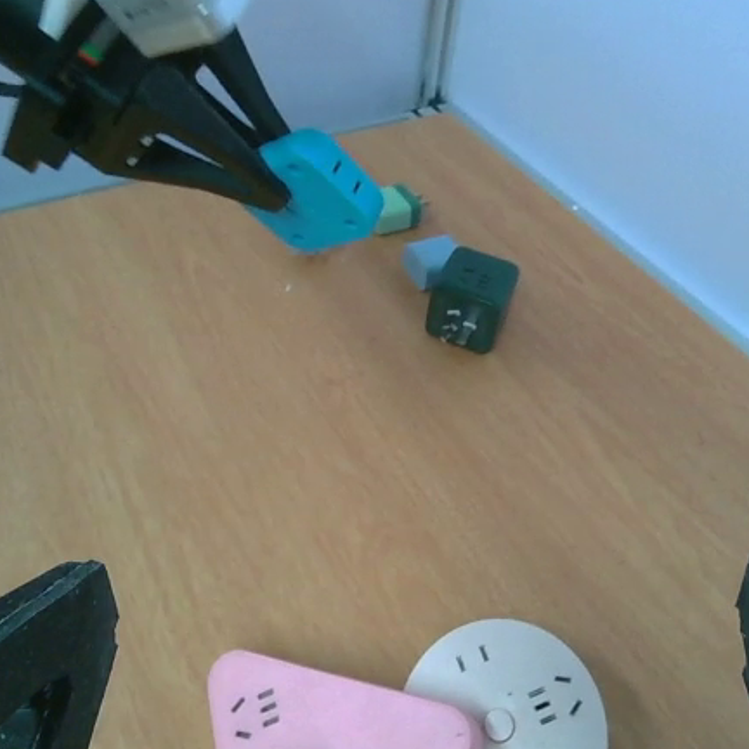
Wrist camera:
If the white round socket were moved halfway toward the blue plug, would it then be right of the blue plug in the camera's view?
Yes
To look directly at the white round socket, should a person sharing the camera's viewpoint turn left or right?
Right
